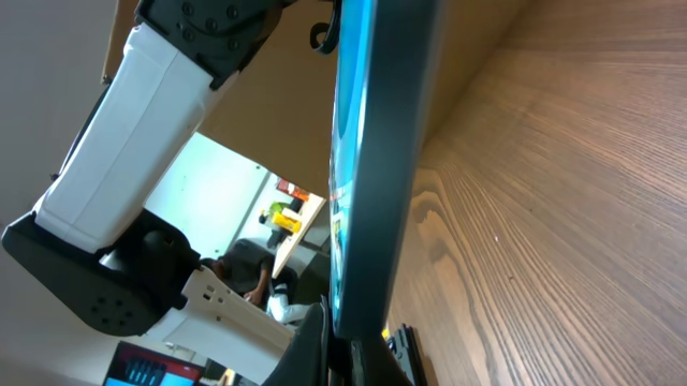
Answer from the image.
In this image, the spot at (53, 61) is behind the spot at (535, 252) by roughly 65 inches.
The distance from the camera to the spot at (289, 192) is 107 inches.
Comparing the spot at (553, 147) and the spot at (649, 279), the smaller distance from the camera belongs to the spot at (649, 279).
